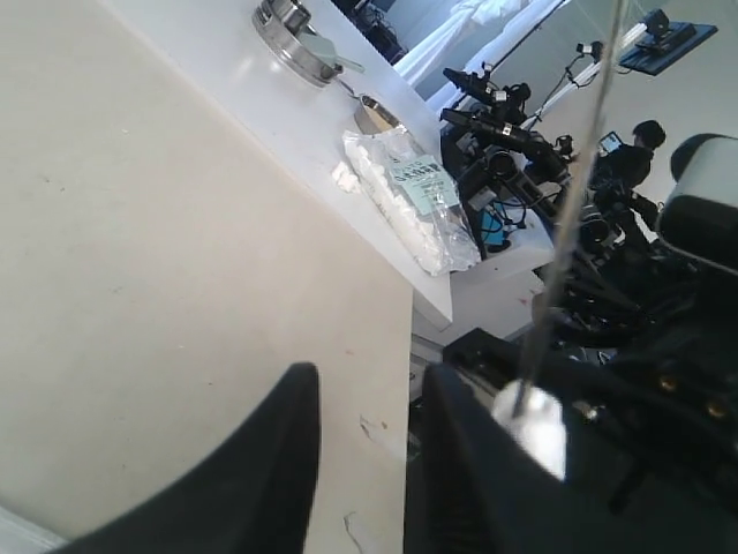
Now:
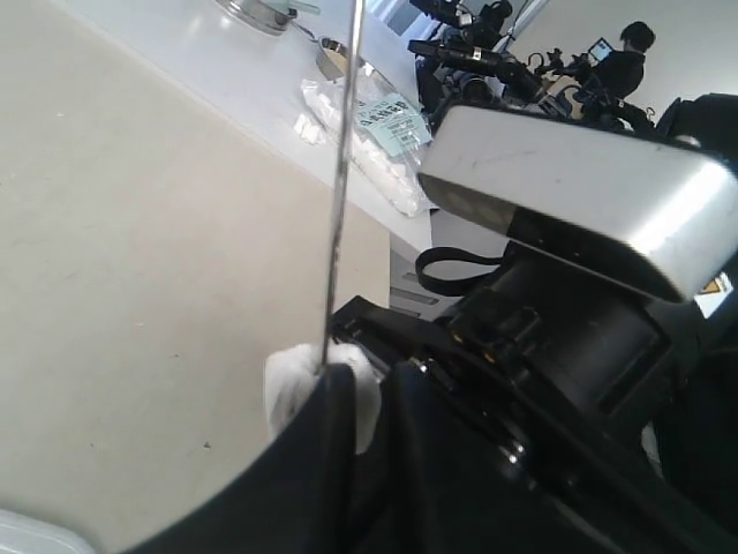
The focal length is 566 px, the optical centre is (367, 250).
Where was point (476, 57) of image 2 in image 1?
[506, 132]
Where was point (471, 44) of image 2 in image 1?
[501, 119]
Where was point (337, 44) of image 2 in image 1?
[375, 103]
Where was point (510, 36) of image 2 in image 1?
[537, 117]
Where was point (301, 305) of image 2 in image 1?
[329, 348]
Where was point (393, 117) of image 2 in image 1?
[426, 177]
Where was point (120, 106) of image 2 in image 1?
[177, 130]
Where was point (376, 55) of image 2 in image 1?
[406, 118]
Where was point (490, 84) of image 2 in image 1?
[516, 159]
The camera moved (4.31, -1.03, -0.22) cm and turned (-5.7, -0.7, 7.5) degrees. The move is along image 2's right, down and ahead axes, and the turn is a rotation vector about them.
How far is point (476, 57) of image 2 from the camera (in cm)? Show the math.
Match in image 1: (506, 132)
Lens distortion: small
Corrected for the turn = (506, 132) rotated by (5.7, 0.7, -7.5) degrees = (496, 53)
Disparity in x = 496 - 476 = 20 px
Pixels from centre = 496 - 367 = 129 px
Depth = (focal length * move right - pixels from centre * move ahead) / disparity = (566 * 4.31 - 129 * (-0.22)) / 20 = (2439.46 - (-28.38)) / 20 = 2467.84 / 20 = 123.4 cm
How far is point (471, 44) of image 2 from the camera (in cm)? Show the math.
Match in image 1: (501, 119)
Lens distortion: small
Corrected for the turn = (501, 119) rotated by (5.7, 0.7, -7.5) degrees = (490, 40)
Disparity in x = 490 - 471 = 19 px
Pixels from centre = 490 - 367 = 123 px
Depth = (focal length * move right - pixels from centre * move ahead) / disparity = (566 * 4.31 - 123 * (-0.22)) / 19 = (2439.46 - (-27.06)) / 19 = 2466.52 / 19 = 129.8 cm
